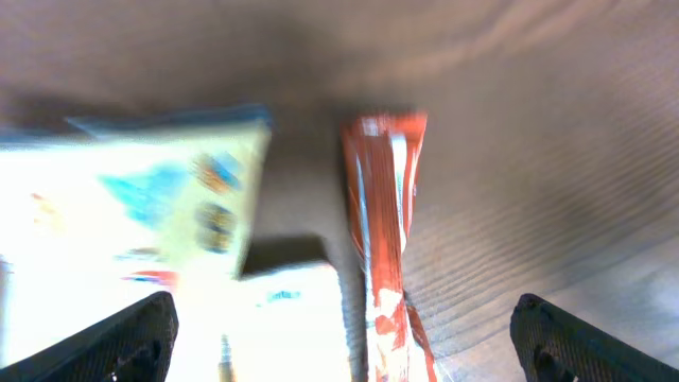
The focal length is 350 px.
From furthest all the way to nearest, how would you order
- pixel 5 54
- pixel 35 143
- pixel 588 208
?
1. pixel 588 208
2. pixel 5 54
3. pixel 35 143

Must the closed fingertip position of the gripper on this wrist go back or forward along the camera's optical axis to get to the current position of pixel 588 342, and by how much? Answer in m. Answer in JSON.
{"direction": "back", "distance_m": 0.029}

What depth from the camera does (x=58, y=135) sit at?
18.2 centimetres

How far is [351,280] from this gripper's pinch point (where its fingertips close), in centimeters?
11.0

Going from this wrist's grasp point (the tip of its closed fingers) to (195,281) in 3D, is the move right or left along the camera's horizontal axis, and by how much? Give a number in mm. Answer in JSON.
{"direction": "left", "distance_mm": 62}

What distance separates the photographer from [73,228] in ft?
0.456

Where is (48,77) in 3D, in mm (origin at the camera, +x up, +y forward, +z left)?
(61, 184, 159)

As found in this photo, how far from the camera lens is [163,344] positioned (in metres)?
0.090

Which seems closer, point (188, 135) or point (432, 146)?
point (188, 135)

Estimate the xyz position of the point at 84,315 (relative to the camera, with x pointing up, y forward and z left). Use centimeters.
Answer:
(-5.6, 15.3, 11.6)

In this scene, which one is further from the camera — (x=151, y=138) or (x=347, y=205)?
(x=347, y=205)

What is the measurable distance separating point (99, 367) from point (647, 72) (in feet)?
1.162

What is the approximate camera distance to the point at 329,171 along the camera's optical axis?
0.206 metres

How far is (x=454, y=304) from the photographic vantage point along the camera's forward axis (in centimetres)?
21.4

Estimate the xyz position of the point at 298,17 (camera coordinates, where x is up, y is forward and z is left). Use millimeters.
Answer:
(107, 210, 27)

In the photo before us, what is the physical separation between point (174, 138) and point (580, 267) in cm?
26.0

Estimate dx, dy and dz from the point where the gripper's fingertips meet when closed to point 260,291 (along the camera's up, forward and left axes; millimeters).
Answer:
(-16, 76, 40)

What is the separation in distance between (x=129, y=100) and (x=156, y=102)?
0.014 m

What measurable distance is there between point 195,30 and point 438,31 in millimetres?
152

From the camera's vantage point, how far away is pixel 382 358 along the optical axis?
20.0 cm

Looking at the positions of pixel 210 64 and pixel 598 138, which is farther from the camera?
pixel 598 138

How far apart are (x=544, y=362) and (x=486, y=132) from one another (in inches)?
6.76

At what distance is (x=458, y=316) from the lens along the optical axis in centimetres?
21.3

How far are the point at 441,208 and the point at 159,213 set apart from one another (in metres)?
0.157

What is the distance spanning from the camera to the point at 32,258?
14.1cm

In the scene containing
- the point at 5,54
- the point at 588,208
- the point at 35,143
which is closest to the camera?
the point at 35,143

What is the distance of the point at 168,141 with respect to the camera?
151 millimetres
